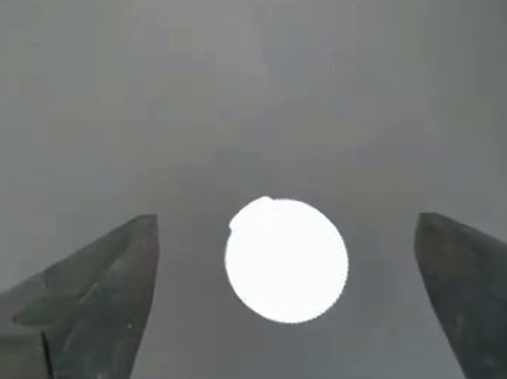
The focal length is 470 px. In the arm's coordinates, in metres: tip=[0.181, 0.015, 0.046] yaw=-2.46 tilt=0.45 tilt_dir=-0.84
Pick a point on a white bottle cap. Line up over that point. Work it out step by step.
White bottle cap: pixel (286, 259)
Where the gripper would land: (286, 230)
Gap right in the image ≈ 0.000 m
Gap up in the image ≈ -0.006 m
Image right, in the arm's axes = (cos(yaw), sin(yaw)) = (cos(-2.46), sin(-2.46)) = (-0.777, -0.630)
Image up, in the arm's axes = (-sin(yaw), cos(yaw)) = (0.630, -0.777)
Move = gap right · image right + gap up · image up = 0.000 · (-0.777, -0.630) + (-0.006) · (0.630, -0.777) = (-0.004, 0.005) m
Target = tip + move = (0.181, 0.015) + (-0.004, 0.005) = (0.177, 0.020) m
Distance to move = √((-0.004)² + 0.005²) = 0.006 m
Already lined up (within 0.02 m)? 0.006 < 0.02, so yes
